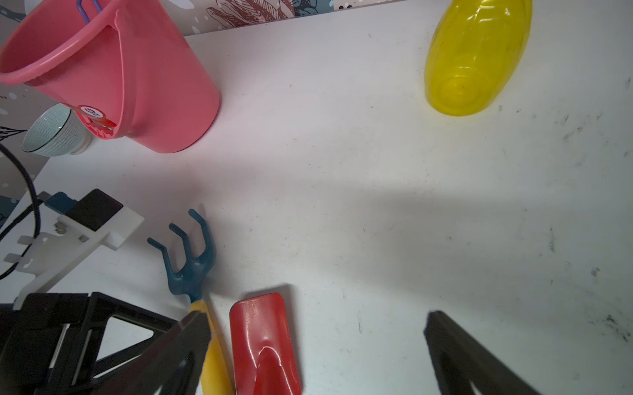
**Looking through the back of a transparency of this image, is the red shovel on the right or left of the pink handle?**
Left

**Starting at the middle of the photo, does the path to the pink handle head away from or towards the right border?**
Away from

